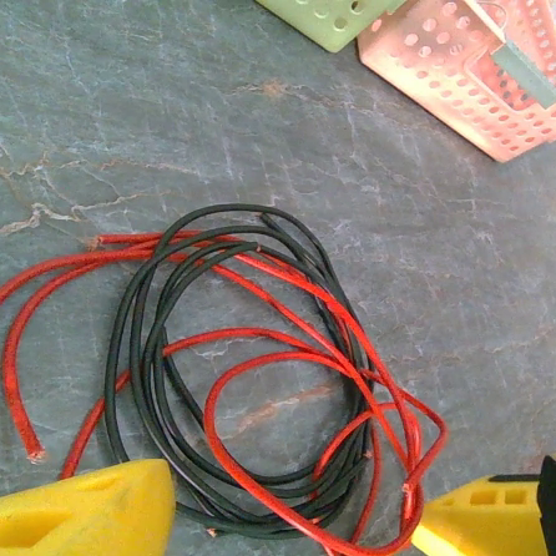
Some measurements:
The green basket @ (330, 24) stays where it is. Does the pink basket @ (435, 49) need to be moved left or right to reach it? Left
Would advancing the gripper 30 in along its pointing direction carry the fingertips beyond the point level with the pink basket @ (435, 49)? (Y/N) Y
